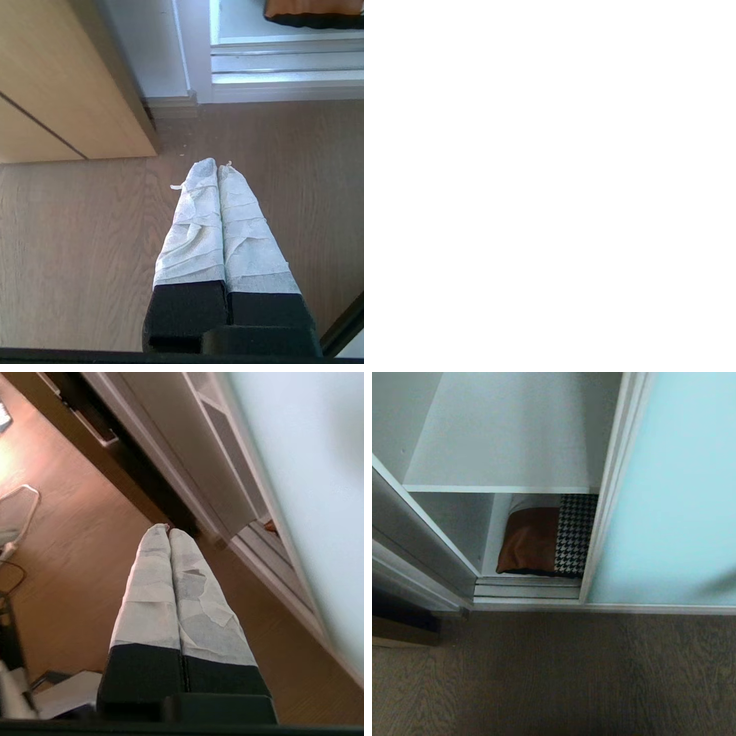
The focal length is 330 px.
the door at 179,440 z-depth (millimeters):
668
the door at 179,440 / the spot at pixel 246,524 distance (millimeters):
365
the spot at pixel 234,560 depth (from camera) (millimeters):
995
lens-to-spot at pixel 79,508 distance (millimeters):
1423
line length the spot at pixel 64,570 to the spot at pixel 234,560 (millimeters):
714
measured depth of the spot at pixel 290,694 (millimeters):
790
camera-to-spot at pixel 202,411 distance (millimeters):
640
